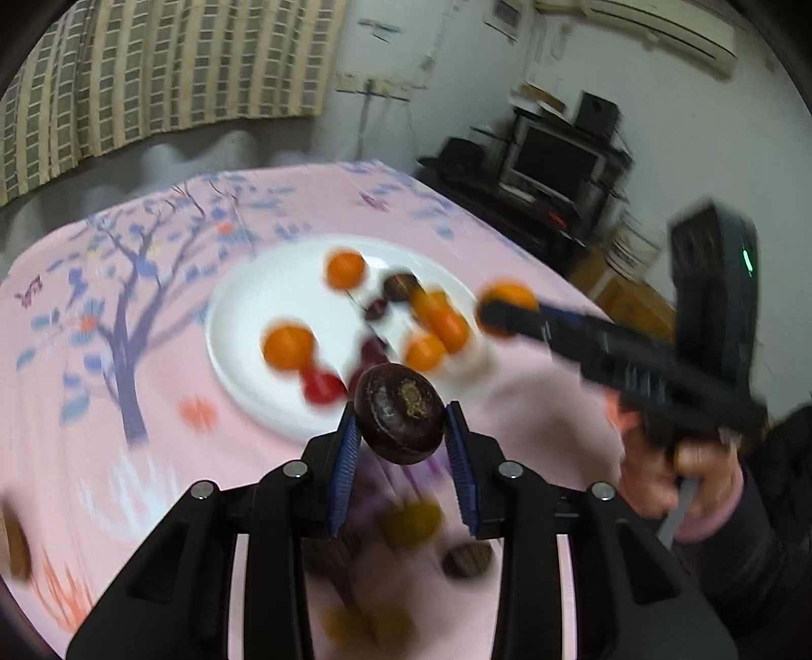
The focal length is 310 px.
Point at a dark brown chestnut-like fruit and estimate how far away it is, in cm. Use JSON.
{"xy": [399, 408], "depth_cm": 10.0}
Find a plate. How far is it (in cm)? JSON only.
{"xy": [277, 287], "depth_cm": 29.9}
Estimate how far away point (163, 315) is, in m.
0.249
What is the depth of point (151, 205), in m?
0.381
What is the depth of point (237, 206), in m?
0.416
